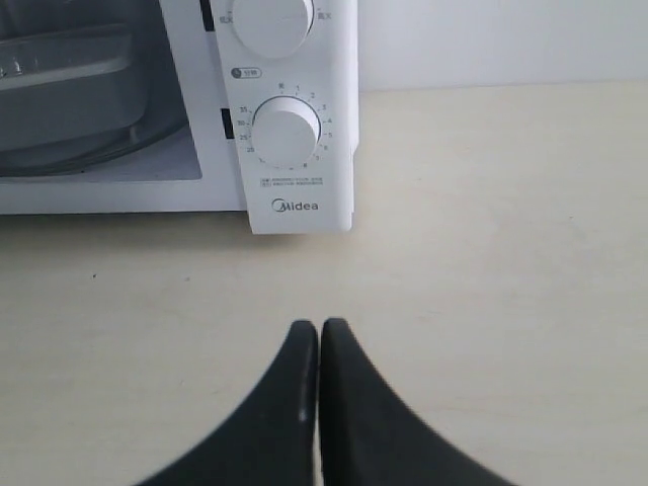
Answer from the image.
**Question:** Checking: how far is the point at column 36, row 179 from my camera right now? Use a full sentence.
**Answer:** The distance between the lens and the point at column 36, row 179 is 16.8 inches.

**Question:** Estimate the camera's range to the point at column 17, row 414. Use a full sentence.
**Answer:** The camera sees the point at column 17, row 414 at a depth of 11.9 inches.

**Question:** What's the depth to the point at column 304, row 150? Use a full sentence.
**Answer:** The camera sees the point at column 304, row 150 at a depth of 13.3 inches.

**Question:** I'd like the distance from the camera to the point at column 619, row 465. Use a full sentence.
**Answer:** Along the camera's viewing axis, the point at column 619, row 465 is 10.1 inches out.

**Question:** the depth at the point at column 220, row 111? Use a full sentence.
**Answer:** The range from the camera to the point at column 220, row 111 is 13.5 inches.

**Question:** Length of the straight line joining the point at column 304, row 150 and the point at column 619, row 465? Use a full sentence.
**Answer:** As the crow flies, the point at column 304, row 150 to the point at column 619, row 465 is 9.9 inches.

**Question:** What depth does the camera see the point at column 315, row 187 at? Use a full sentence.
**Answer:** The depth of the point at column 315, row 187 is 14.5 inches.

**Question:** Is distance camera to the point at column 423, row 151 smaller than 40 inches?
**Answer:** Yes.

